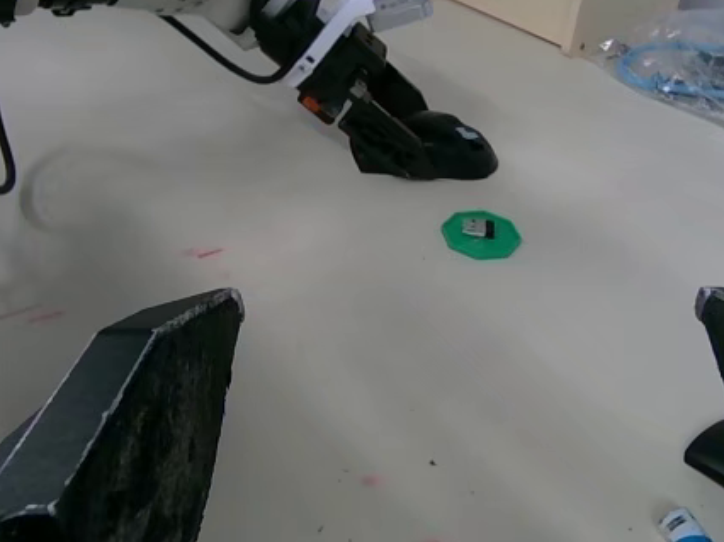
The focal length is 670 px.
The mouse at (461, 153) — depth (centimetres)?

Estimated at 45.3 cm.

